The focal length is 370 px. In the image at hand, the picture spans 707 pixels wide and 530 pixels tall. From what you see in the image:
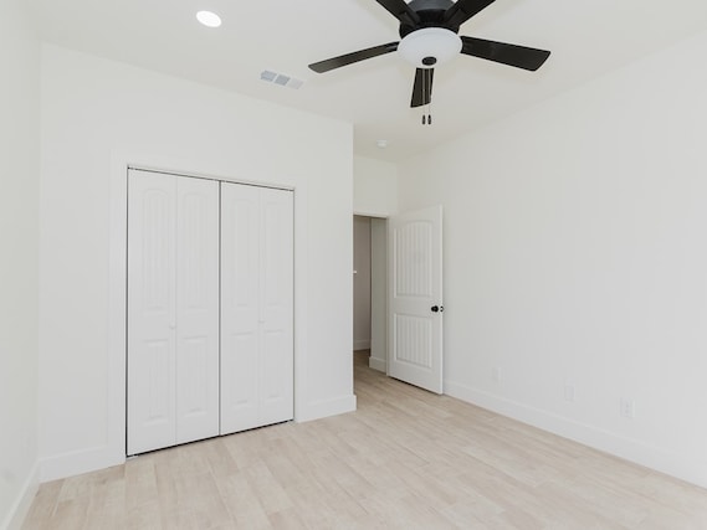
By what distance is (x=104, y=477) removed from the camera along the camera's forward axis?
243 centimetres

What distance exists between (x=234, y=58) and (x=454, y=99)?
179cm

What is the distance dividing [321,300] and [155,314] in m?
1.36

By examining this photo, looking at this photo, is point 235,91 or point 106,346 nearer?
point 106,346

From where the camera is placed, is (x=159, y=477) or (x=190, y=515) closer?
(x=190, y=515)

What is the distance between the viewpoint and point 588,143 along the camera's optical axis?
2922 mm

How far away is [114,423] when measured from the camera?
258 cm

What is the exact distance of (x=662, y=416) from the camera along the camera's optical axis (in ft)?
8.14

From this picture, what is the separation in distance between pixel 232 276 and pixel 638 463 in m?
3.28

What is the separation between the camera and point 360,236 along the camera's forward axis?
6.80m

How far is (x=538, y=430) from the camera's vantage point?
125 inches

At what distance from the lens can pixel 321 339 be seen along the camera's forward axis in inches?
137

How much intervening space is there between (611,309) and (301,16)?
115 inches

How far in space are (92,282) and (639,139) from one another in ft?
12.9

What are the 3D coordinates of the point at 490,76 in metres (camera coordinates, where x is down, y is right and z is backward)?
(-1.43, 1.04, -2.82)

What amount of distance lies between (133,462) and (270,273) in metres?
1.67

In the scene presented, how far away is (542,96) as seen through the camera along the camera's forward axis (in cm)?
314

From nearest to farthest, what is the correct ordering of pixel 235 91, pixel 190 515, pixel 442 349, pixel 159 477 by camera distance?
pixel 190 515, pixel 159 477, pixel 235 91, pixel 442 349

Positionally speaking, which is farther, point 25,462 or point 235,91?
point 235,91

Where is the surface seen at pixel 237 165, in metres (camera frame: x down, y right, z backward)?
(-0.82, -0.95, -3.10)

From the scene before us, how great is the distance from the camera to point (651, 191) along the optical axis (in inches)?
101

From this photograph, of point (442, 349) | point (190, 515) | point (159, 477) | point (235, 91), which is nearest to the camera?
point (190, 515)

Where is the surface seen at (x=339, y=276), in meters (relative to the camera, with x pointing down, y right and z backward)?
(0.11, -0.13, -3.61)
